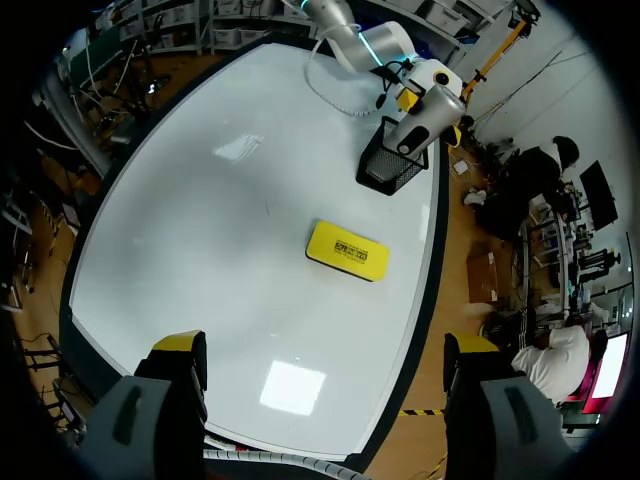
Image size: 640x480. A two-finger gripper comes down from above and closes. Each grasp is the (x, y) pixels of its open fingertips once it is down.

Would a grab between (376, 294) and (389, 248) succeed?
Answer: No

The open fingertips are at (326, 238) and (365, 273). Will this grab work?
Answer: No

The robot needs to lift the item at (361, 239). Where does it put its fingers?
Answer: [[343, 286], [348, 226]]

